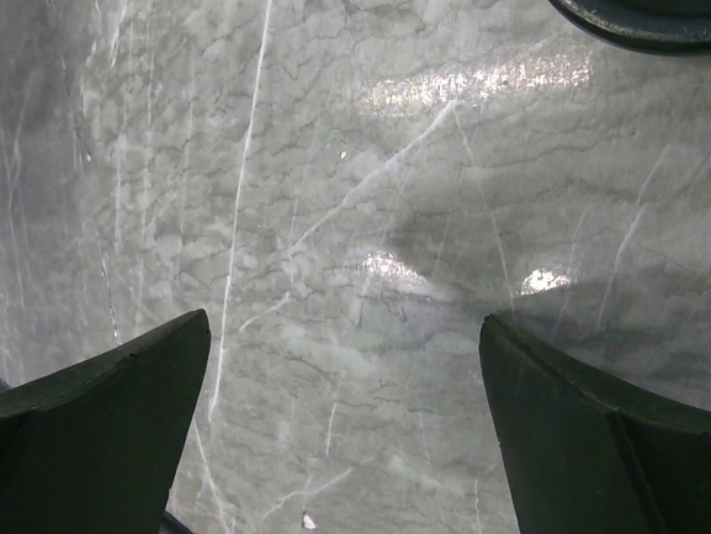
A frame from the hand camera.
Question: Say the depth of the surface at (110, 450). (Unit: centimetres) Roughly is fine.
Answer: Approx. 9 cm

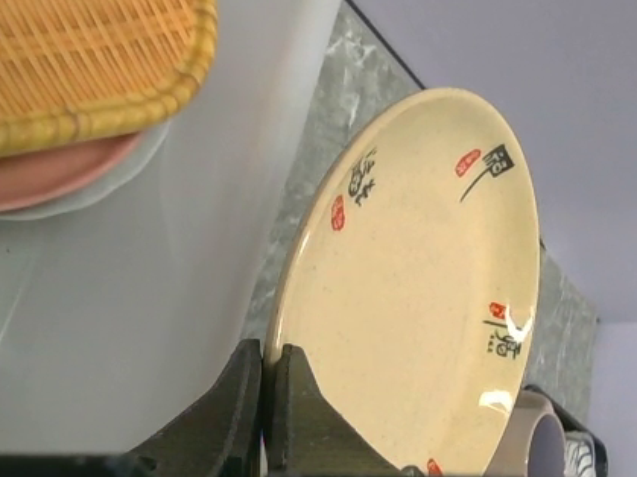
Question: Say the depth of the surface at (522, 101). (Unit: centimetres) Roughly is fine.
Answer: Approx. 58 cm

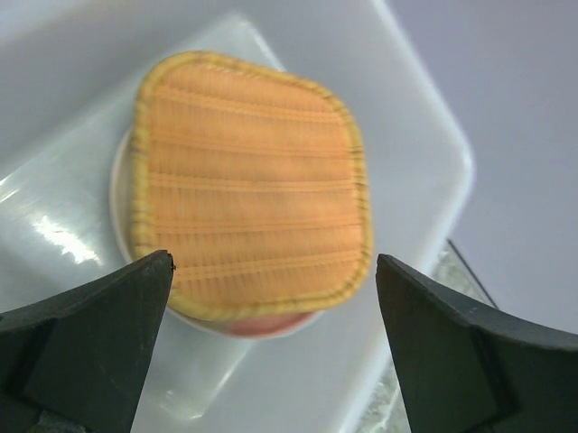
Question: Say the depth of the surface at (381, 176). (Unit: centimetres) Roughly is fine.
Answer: Approx. 42 cm

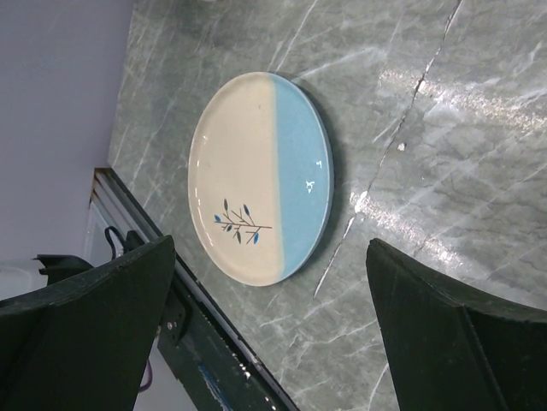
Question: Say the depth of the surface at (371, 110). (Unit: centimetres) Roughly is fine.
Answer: Approx. 25 cm

